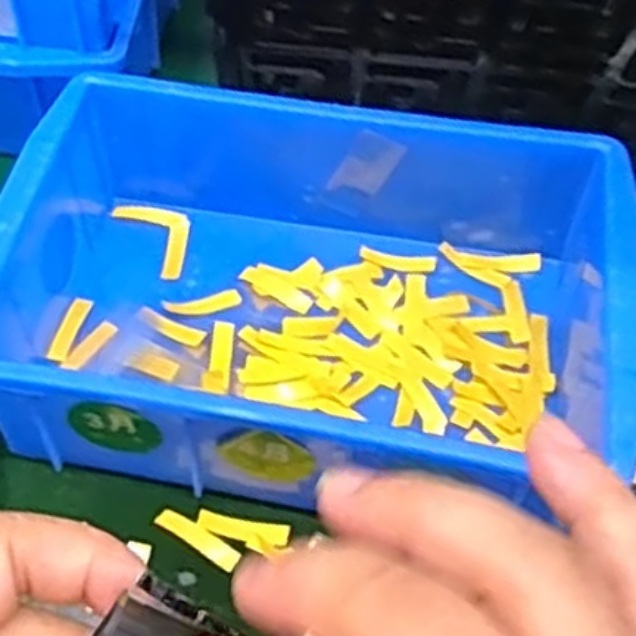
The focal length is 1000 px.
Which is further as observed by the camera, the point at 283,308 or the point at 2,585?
the point at 283,308

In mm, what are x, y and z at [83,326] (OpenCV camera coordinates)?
(-85, 3, 355)

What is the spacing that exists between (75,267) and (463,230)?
0.476 feet

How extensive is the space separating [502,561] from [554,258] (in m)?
0.23

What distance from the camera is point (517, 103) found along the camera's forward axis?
0.40 meters

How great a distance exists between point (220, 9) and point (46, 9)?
0.06 meters

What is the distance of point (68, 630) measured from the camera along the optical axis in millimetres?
206

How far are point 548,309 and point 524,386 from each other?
33 mm

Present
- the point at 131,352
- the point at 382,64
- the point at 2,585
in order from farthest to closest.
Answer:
the point at 382,64, the point at 131,352, the point at 2,585

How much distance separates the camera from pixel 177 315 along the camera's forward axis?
0.36 metres

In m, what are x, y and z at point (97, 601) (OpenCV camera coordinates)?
(-0.045, 0.058, 0.202)

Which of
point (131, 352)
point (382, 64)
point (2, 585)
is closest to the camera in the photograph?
point (2, 585)

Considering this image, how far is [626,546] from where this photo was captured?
17.6cm

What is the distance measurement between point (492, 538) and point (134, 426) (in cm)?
16.3

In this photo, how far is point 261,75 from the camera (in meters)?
0.40

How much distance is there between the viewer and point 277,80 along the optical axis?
0.40 meters

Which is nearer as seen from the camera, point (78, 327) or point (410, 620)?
point (410, 620)

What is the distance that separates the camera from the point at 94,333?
351 mm

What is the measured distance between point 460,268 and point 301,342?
71mm

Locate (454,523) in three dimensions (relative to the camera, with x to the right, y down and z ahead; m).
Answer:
(0.022, 0.034, 0.168)

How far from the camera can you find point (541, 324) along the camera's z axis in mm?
359

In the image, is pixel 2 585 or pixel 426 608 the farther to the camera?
pixel 2 585

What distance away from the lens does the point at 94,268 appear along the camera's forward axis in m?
0.37
